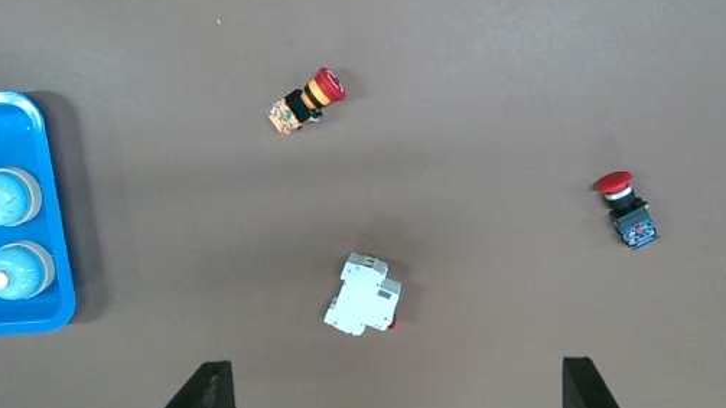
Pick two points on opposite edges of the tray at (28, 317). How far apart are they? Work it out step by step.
True span ≈ 26.2 cm
Opposite edges: (23, 94), (23, 332)
Span in the image = 332 - 94 = 238 px
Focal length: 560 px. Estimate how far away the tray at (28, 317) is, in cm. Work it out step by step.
Distance from the camera = focal length · true span / span in the image = 560 · 26.2 / 238 = 61.6 cm
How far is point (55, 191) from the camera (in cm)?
58.8
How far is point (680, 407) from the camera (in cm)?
64.2
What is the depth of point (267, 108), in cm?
60.0
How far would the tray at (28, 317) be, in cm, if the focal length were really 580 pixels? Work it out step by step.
Distance from the camera = focal length · true span / span in the image = 580 · 26.2 / 238 = 63.8 cm
